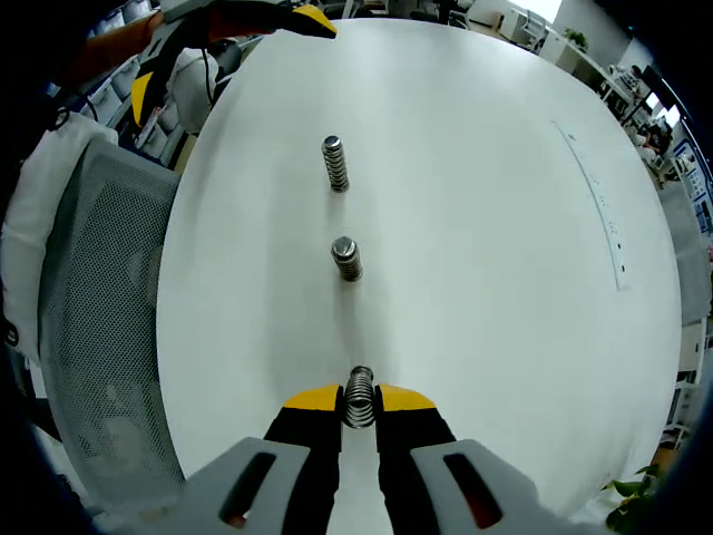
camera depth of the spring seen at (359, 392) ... 0.107 m
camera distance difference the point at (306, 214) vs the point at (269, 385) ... 0.030 m
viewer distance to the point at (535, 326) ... 0.168 m
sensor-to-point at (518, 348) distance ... 0.165 m
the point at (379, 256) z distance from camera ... 0.186 m
